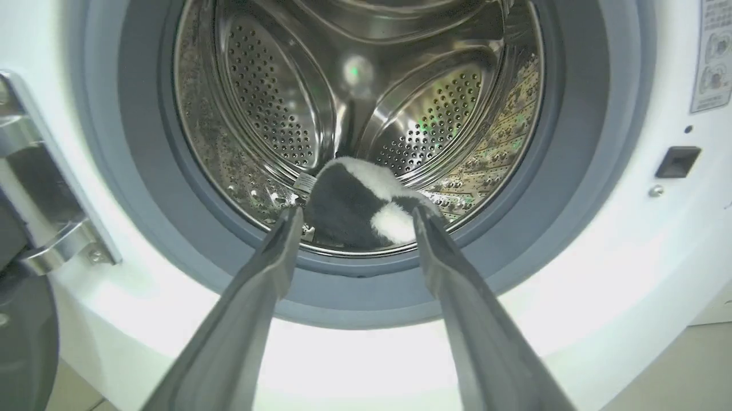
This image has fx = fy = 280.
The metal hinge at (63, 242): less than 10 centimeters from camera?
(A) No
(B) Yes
A
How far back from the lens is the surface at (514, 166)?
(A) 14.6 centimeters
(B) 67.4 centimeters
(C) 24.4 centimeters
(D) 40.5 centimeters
C
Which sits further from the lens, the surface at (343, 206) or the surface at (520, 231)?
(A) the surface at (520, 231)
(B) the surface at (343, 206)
B
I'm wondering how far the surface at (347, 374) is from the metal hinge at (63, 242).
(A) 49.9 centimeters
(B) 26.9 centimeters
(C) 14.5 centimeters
B
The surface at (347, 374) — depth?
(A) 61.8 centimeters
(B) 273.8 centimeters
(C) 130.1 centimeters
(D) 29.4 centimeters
D
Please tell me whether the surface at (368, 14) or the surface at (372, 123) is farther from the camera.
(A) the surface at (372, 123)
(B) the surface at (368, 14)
A
